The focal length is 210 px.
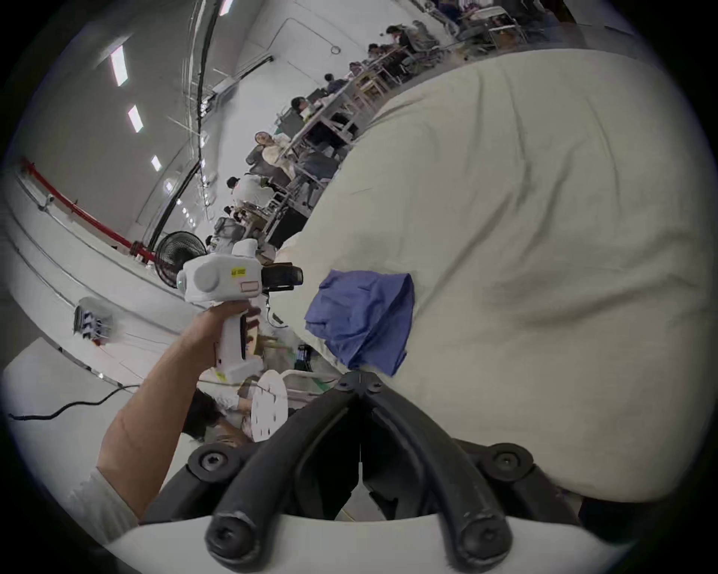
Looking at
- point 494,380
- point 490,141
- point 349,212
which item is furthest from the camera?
point 349,212

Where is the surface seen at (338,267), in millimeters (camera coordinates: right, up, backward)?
(-56, 55, -569)

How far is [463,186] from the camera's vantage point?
0.361 m

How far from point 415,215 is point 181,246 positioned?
4.335 ft

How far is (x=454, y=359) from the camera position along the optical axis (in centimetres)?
26.3

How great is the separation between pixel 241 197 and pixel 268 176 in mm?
783

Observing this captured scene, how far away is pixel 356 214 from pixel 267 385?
0.671 metres

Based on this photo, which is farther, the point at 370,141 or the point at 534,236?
the point at 370,141

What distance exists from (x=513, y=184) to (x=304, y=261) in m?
0.683

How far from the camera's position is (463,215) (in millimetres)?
340

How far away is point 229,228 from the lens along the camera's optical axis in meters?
3.939

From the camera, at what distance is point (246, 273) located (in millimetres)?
280

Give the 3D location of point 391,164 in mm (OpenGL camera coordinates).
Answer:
(103, 388, -599)

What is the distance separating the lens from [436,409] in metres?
0.249

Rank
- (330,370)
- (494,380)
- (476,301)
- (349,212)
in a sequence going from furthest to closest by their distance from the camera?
(330,370), (349,212), (476,301), (494,380)

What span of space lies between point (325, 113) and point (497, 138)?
1.586 meters

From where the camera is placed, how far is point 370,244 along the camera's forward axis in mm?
506

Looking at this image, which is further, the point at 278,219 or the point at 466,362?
the point at 278,219

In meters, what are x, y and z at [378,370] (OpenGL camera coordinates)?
(0.034, -0.143, -0.346)

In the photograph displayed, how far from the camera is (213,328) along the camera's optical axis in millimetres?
250

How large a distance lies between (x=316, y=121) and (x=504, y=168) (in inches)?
61.15

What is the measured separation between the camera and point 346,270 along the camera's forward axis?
1.760 ft

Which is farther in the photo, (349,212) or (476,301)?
(349,212)
